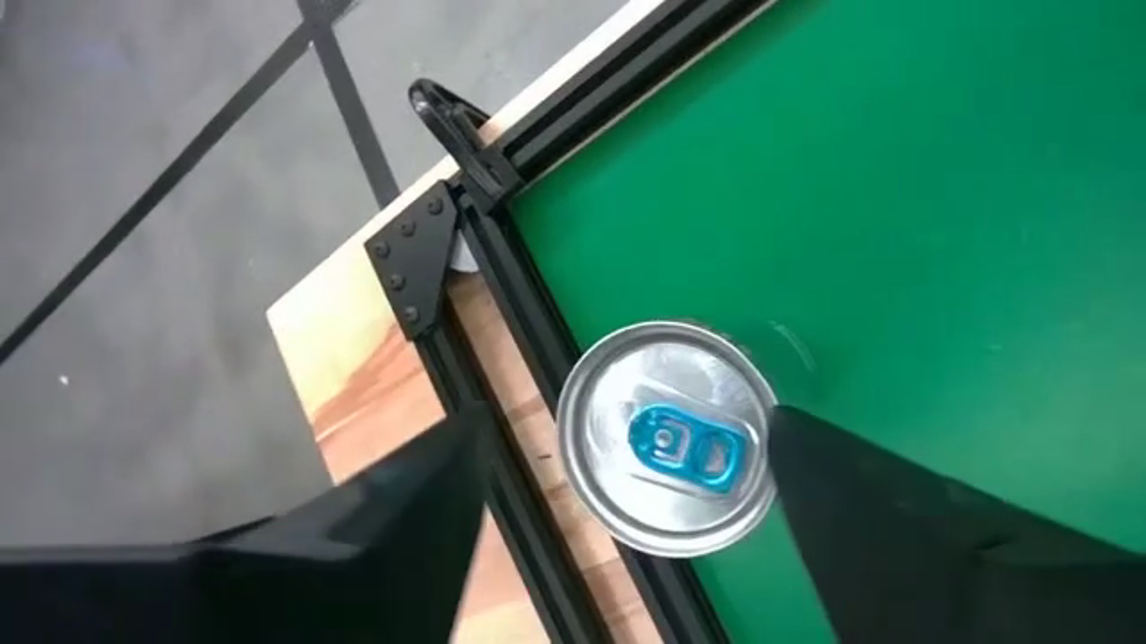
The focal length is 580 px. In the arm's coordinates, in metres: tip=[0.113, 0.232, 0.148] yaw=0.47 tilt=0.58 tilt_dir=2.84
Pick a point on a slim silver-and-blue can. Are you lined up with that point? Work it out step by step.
Slim silver-and-blue can: pixel (668, 439)
Where the gripper would land: (660, 418)
Gap right in the picture ~ 0.002 m
Gap up in the picture ~ -0.004 m
Picture right, in the arm's axes = (cos(yaw), sin(yaw)) = (cos(0.47), sin(0.47)) = (0.892, 0.453)
Picture up, in the arm's axes = (-sin(yaw), cos(yaw)) = (-0.453, 0.892)
Move = gap right * picture right + gap up * picture up = 0.002 * (0.892, 0.453) + (-0.004) * (-0.453, 0.892) = (0.004, -0.003) m
Target = tip + move = (0.113, 0.232) + (0.004, -0.003) = (0.117, 0.229) m
Length of the move = sqrt(0.004**2 + (-0.003)**2) = 0.005 m
Lined up (within 0.02 m)? 0.005 < 0.02, so yes
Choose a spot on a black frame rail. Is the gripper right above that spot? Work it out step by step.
Black frame rail: pixel (502, 197)
Where the gripper would land: (660, 418)
Gap right in the picture ~ -0.109 m
Gap up in the picture ~ 0.087 m
Picture right, in the arm's axes = (cos(yaw), sin(yaw)) = (cos(0.47), sin(0.47)) = (0.892, 0.453)
Picture up, in the arm's axes = (-sin(yaw), cos(yaw)) = (-0.453, 0.892)
Move = gap right * picture right + gap up * picture up = -0.109 * (0.892, 0.453) + 0.087 * (-0.453, 0.892) = (-0.137, 0.028) m
Target = tip + move = (0.113, 0.232) + (-0.137, 0.028) = (-0.024, 0.260) m
Length of the move = sqrt((-0.137)**2 + 0.028**2) = 0.140 m
Lined up (within 0.02 m)? 0.140 >= 0.02, so no
